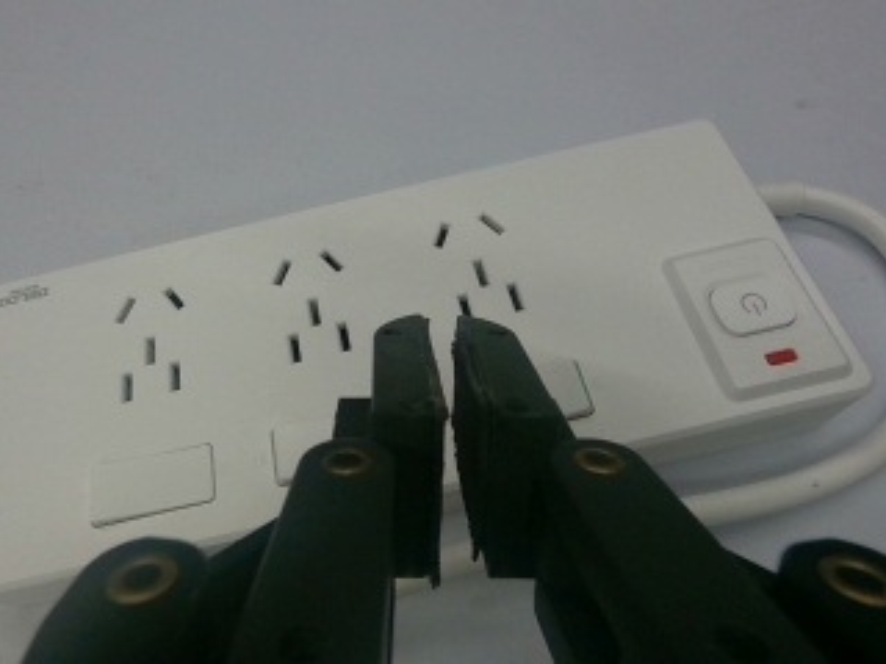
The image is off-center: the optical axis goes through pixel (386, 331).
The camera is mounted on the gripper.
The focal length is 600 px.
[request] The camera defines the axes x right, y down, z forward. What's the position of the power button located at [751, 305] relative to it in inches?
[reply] 3.3, -0.2, 5.5
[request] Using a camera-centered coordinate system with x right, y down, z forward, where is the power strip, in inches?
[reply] -2.1, 0.2, 6.1
